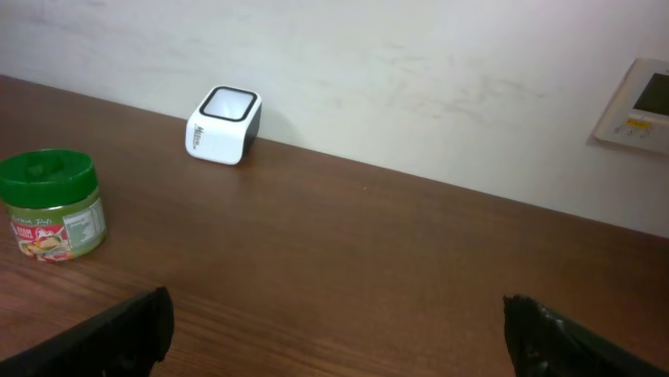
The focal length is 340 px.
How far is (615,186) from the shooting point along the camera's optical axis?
1.902 feet

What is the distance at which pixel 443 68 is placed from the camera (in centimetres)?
54.5

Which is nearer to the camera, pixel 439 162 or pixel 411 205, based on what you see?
pixel 411 205

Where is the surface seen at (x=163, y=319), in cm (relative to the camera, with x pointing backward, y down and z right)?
(-9.6, 3.8, -4.8)

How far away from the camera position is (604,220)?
609mm

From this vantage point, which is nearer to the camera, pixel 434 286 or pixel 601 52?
pixel 434 286

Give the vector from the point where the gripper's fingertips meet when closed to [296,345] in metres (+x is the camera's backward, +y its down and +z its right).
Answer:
(-0.184, 0.095, -0.029)

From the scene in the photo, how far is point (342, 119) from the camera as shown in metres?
0.612

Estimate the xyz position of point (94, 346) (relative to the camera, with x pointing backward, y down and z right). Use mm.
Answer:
(-69, 33, -49)

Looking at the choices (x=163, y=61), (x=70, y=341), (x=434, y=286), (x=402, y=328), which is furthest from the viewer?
(x=163, y=61)

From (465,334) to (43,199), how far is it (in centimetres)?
39.0

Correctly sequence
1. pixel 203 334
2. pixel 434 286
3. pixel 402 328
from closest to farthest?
pixel 203 334 < pixel 402 328 < pixel 434 286

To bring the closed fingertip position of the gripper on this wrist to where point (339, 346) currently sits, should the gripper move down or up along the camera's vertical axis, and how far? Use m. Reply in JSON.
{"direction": "down", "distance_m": 0.099}

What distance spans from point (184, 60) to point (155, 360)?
2.065 ft

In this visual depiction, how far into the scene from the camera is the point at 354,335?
0.979ft

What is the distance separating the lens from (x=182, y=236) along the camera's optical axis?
1.211 ft

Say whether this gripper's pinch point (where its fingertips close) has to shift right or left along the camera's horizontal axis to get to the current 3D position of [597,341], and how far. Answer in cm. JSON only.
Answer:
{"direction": "right", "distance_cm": 5.3}

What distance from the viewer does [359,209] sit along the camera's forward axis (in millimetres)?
488

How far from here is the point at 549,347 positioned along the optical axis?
0.075m

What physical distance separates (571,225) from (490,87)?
27.4 cm

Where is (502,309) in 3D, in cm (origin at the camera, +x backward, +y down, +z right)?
(-36.3, 13.1, 18.4)

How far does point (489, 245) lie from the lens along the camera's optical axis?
46.9 centimetres

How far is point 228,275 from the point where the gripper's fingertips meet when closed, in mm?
262

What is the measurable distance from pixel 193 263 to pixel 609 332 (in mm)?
447

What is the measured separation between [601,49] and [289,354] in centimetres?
59.2

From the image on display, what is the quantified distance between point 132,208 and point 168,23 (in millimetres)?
371

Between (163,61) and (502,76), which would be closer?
(502,76)
